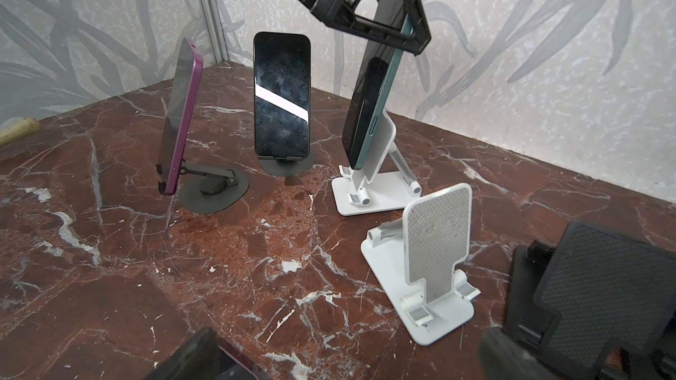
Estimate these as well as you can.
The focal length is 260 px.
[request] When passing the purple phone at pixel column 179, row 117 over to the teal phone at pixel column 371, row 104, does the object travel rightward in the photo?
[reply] yes
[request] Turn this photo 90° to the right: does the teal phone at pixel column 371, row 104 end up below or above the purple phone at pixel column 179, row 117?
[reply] below
